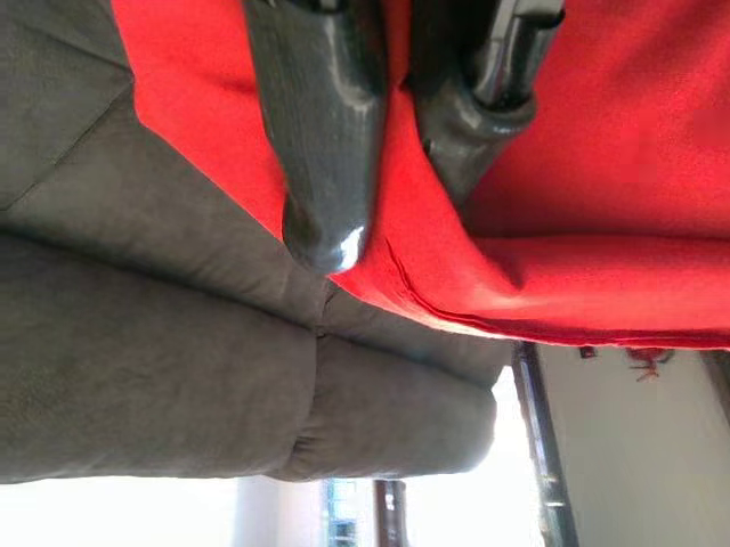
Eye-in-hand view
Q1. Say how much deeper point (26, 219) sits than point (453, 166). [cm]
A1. approx. 36.0 centimetres

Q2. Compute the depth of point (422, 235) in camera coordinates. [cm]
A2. approx. 6.7 centimetres

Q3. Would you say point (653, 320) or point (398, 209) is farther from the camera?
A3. point (653, 320)

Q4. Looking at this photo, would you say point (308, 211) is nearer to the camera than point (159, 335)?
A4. yes

